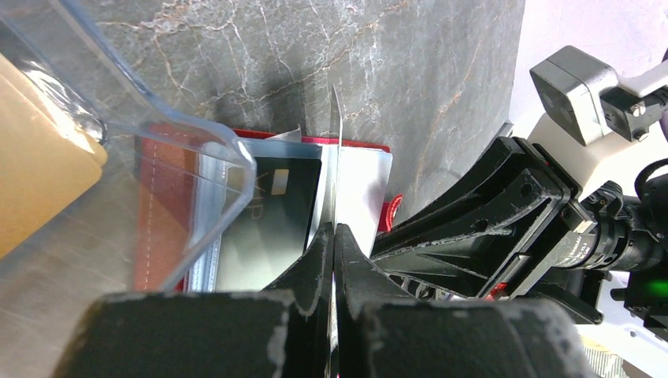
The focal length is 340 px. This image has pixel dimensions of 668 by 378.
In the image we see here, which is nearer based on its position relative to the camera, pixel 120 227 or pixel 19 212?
pixel 19 212

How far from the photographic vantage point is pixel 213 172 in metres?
0.121

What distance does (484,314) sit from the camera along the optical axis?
3.2 centimetres

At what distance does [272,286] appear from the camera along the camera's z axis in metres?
0.083

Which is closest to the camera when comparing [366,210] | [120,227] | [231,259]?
[120,227]

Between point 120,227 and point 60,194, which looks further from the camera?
point 120,227

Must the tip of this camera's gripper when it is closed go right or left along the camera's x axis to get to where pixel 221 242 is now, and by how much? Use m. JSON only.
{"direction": "left", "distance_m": 0.045}

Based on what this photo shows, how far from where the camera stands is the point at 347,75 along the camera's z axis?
185mm

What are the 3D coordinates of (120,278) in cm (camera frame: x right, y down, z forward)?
(-7.3, 2.9, 11.3)

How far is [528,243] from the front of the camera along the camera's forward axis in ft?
0.669

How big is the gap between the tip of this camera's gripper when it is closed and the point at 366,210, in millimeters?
57

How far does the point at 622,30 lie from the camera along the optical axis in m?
0.443

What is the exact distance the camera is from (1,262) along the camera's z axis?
0.088 meters

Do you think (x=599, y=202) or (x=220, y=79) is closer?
(x=220, y=79)

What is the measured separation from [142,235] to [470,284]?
20.7 cm

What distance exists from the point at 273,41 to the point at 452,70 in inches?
8.47

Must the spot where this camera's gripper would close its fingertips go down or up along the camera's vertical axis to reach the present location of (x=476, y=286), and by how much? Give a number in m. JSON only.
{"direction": "down", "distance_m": 0.047}

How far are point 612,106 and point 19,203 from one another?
0.224 metres

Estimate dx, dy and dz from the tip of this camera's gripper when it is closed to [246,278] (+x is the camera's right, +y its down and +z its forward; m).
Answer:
(-0.040, 0.021, 0.004)

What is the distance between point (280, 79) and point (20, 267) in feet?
0.354

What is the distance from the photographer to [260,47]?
135 mm

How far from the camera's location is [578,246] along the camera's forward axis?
0.214 metres

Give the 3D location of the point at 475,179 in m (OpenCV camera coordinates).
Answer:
(0.090, -0.008, 0.225)

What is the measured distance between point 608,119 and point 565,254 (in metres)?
0.087

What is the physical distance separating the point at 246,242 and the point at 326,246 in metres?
0.048

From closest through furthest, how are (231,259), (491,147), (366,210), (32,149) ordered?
(32,149) < (231,259) < (366,210) < (491,147)

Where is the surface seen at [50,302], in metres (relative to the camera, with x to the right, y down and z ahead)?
(-0.085, 0.033, 0.099)
